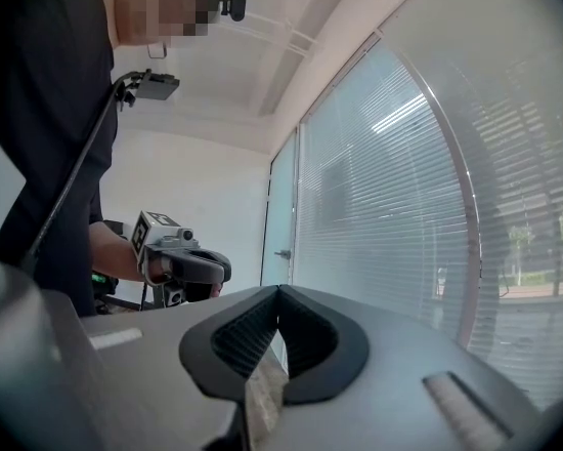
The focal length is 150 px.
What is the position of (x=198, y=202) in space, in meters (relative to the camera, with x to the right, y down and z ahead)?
(-1.067, -0.279, 1.822)

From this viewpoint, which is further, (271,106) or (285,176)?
(271,106)

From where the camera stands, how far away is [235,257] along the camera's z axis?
1.900 meters

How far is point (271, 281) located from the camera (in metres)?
1.570

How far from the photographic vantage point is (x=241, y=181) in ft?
6.656

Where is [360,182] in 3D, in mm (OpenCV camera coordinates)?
(390, -202, 690)

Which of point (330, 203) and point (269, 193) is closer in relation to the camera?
point (330, 203)

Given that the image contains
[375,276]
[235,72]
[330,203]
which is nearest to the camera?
[375,276]

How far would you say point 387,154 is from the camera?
0.546m

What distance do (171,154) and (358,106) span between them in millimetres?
2274

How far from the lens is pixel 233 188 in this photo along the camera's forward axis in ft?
6.523

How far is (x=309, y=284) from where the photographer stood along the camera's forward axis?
98.7 centimetres

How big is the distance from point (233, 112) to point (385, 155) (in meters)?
2.559

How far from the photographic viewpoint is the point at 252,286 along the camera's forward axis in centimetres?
191.8

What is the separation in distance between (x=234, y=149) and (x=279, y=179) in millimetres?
950

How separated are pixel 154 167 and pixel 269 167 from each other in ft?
5.412

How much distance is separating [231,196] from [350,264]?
5.588 feet

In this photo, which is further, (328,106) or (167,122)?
(167,122)

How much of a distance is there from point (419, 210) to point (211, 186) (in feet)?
6.831

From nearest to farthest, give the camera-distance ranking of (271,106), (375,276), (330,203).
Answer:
1. (375,276)
2. (330,203)
3. (271,106)

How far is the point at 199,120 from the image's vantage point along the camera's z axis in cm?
192.1

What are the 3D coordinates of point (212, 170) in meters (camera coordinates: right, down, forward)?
(-0.944, -0.733, 1.918)

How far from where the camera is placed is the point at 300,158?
1284 millimetres
